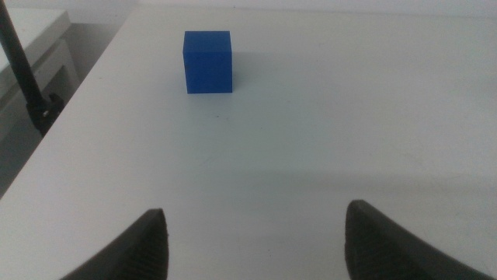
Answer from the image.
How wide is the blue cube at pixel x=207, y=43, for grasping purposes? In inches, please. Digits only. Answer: 1.9
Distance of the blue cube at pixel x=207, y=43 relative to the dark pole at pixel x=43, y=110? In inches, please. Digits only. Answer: 9.6
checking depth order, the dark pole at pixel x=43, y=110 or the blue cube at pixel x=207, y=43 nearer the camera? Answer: blue cube
